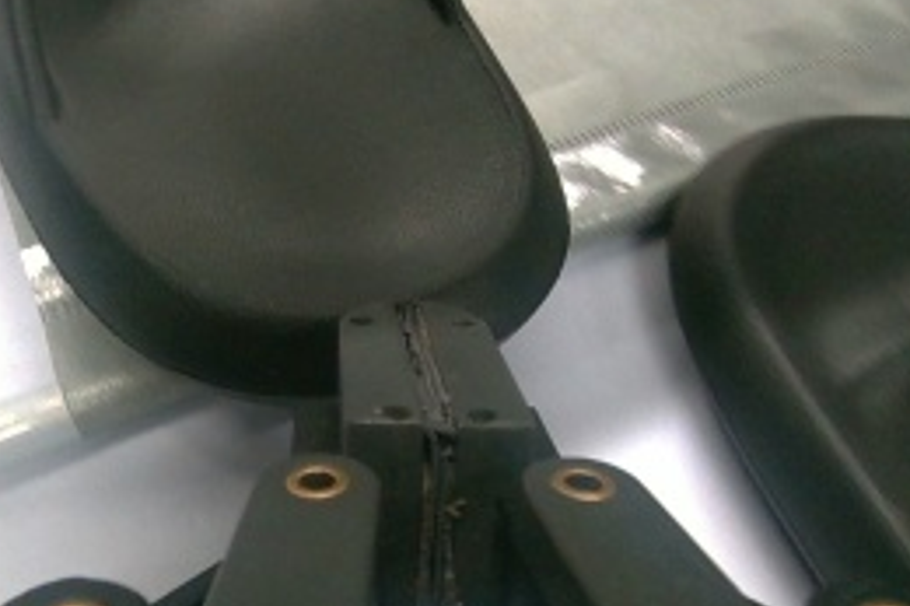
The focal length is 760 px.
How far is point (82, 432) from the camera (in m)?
0.133
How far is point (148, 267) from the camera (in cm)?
11.6
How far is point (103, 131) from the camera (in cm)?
13.1
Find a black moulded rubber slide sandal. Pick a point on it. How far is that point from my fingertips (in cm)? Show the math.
Where the fingertips would meet: at (390, 345), depth ≈ 10.8 cm
Black moulded rubber slide sandal: at (260, 152), depth ≈ 13.0 cm
Forward = object depth − fingertip depth = 13.0 − 10.8 = 2.2 cm
Right of the fingertips ≈ -2.1 cm
Down from the fingertips ≈ -3.4 cm
Total distance = √(forward² + right² + down²) = √(2.2² + (-2.1)² + (-3.4)²) = 4.6 cm
